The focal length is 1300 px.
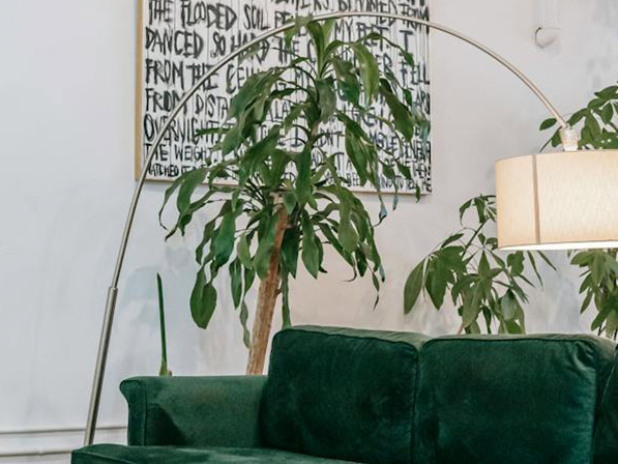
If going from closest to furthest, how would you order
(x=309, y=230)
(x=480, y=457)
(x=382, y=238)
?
(x=480, y=457), (x=309, y=230), (x=382, y=238)

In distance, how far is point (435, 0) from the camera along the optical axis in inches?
211

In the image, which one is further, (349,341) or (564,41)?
(564,41)

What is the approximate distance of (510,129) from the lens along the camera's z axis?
5.54 meters

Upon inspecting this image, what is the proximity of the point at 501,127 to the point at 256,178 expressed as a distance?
4.93 feet

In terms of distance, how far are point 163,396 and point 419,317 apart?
1.66 m

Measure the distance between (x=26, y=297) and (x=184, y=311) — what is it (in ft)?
1.97

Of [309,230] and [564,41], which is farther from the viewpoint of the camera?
[564,41]

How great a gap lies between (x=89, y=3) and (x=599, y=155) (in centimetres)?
205

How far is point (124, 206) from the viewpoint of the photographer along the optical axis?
14.9ft

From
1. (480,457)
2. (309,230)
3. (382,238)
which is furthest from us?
(382,238)

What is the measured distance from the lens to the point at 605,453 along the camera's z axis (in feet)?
10.5

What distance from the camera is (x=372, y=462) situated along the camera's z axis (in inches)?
147

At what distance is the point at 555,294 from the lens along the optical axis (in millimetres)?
5604

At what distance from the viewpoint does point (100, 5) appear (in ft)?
14.9

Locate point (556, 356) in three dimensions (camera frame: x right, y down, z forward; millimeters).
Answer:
(636, 321, 3327)

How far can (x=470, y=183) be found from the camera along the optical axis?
5404 mm

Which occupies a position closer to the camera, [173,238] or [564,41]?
[173,238]

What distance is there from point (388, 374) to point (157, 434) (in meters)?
0.70

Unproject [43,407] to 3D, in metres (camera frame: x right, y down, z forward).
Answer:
(-0.89, 0.59, 4.34)

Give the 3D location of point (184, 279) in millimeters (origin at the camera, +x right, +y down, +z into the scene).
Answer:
(-447, 170, 4662)

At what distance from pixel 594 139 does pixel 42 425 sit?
2.48 meters

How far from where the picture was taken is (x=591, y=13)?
19.2 ft
